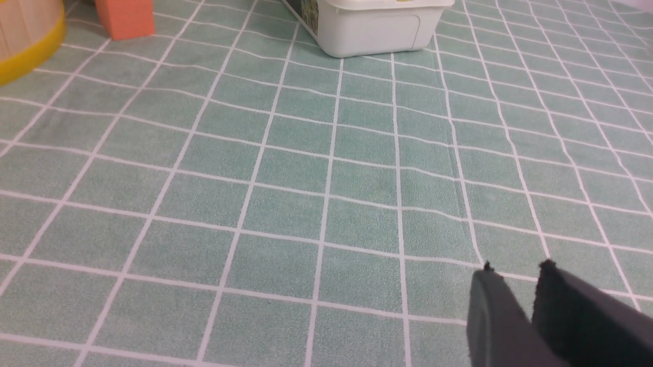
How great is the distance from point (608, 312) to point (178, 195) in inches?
9.32

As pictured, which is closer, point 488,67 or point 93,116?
point 93,116

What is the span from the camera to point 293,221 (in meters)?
0.28

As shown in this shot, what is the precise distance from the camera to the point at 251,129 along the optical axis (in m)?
0.33

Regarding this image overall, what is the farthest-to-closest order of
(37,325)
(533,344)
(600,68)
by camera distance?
(600,68), (37,325), (533,344)

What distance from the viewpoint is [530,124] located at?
0.41m

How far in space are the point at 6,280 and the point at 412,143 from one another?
26.7 centimetres

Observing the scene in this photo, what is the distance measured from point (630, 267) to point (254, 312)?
0.24 meters

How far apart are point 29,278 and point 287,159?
161 mm

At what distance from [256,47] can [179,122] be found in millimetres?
129

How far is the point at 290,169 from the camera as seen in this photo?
309 mm

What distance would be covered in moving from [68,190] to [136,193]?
3.6 centimetres

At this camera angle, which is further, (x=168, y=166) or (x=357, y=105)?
(x=357, y=105)

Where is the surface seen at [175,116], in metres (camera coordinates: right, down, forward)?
(-0.113, -0.053, 0.327)

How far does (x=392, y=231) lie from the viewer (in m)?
0.28

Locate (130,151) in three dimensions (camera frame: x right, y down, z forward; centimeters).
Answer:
(-13.0, -2.6, 29.4)

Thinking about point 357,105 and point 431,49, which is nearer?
point 357,105

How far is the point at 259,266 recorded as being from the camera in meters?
0.25

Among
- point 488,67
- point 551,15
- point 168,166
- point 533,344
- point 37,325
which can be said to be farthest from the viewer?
point 551,15

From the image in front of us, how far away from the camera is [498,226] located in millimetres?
308

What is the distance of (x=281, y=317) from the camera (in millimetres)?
230

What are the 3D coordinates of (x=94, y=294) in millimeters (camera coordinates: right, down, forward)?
(-115, 49, 221)

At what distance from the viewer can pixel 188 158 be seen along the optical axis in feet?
0.98
